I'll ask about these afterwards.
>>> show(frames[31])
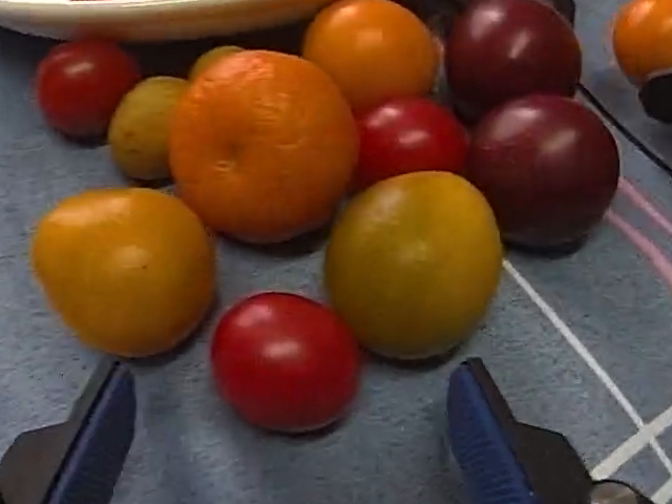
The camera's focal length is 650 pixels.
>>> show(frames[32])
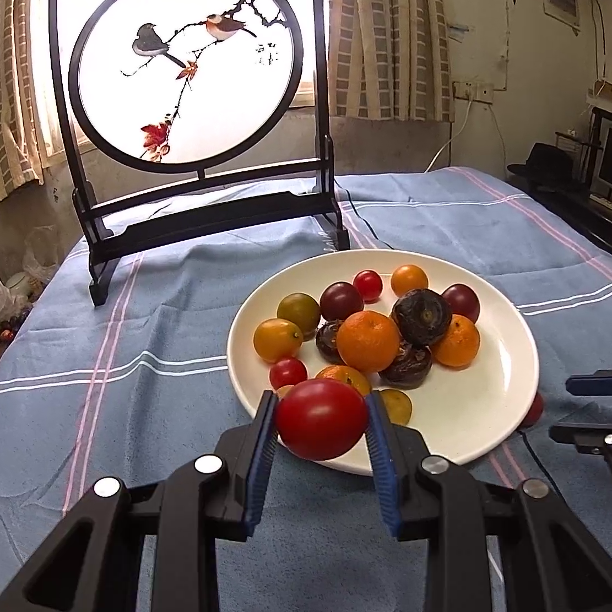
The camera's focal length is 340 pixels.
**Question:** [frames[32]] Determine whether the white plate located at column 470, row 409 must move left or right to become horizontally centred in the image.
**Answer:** left

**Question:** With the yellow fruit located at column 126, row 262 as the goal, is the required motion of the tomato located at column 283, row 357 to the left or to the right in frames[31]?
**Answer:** left

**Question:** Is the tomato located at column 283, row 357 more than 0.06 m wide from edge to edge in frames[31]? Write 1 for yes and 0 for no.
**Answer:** 0

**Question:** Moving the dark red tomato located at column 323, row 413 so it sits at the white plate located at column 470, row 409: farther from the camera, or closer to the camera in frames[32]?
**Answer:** farther

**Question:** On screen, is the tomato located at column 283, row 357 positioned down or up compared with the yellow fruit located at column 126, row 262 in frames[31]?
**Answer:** down

